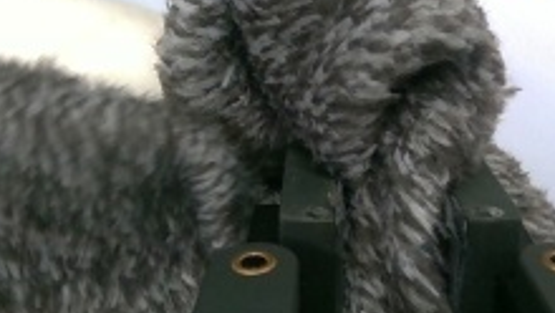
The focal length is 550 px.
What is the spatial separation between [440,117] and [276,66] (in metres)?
0.027

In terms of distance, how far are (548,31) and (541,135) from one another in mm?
65

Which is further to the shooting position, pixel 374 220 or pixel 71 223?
pixel 71 223

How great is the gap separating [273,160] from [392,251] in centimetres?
2.9

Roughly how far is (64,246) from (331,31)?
0.266 ft

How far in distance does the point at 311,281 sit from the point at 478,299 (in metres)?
0.023

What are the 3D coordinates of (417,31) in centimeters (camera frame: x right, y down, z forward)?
(2.0, -1.8, 7.6)

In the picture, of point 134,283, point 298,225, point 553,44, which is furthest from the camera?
point 553,44

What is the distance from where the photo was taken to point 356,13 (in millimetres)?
80

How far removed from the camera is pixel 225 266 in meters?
0.071

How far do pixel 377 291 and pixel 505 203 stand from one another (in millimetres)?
23

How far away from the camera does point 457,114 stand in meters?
0.082

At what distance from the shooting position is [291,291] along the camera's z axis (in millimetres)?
65

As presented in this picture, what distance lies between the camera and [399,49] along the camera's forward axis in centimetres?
7.7

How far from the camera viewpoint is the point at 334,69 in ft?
0.269

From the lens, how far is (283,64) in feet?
0.283

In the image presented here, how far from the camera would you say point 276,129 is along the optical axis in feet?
0.316

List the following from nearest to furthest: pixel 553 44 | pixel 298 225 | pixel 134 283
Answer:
pixel 298 225 < pixel 134 283 < pixel 553 44

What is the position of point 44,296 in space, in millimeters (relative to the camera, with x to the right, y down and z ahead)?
(-51, 31, 127)

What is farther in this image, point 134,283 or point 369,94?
point 134,283

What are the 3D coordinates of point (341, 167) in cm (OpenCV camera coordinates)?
(1.0, 0.2, 8.6)

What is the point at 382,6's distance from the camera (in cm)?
7.8

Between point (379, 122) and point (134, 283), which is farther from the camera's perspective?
point (134, 283)
